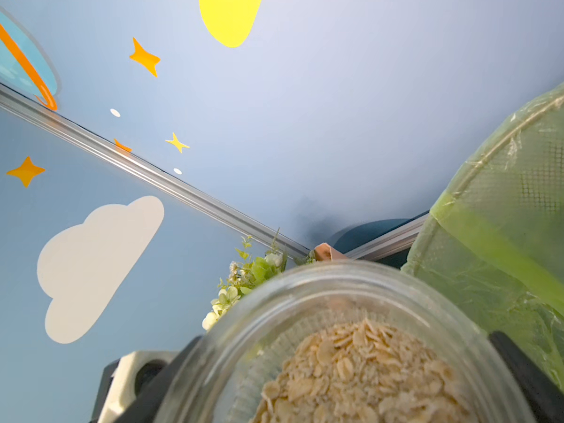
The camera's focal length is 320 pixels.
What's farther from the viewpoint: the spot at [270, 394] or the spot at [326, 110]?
The spot at [326, 110]

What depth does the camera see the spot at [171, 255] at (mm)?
811 mm

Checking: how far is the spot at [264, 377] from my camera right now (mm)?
95 mm

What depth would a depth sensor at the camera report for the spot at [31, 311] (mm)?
703 mm

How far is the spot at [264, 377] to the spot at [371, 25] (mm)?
365 mm

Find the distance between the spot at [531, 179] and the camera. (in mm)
181 mm

